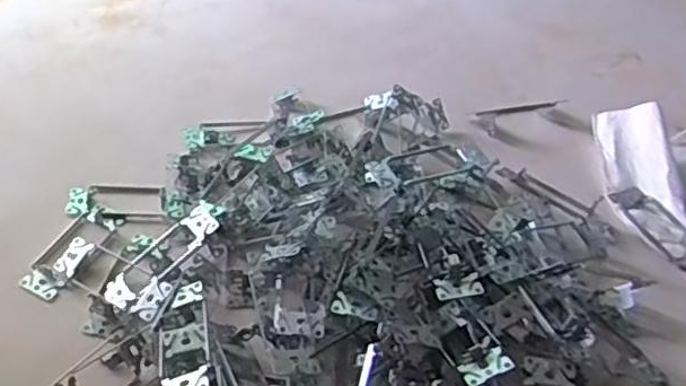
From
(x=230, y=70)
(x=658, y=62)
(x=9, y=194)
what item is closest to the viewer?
(x=9, y=194)

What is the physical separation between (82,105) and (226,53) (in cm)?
18.1

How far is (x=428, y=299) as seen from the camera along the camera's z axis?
542mm

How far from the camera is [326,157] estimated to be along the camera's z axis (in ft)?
2.11

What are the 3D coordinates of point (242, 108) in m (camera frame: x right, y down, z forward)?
(-0.108, -0.089, 0.714)

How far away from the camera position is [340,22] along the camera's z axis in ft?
2.78

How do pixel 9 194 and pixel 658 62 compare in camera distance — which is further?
pixel 658 62

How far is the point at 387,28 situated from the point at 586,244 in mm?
373

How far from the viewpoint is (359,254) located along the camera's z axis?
546 mm

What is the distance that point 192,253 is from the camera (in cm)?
53.0

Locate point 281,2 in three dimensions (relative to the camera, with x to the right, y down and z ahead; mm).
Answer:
(-81, -241, 864)

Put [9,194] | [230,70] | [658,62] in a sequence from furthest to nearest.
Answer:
[658,62], [230,70], [9,194]

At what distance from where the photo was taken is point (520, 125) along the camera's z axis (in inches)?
29.22

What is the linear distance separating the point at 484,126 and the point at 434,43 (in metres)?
0.17

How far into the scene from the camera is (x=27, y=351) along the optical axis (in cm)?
48.4

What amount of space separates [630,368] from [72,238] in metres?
0.42

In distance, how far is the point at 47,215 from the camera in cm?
57.4

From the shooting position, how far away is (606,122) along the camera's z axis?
71.4 centimetres

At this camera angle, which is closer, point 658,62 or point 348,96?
point 348,96

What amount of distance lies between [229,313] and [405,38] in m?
0.46

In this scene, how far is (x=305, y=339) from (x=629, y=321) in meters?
0.26

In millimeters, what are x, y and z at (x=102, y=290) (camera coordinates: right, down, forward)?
(-193, 78, 527)
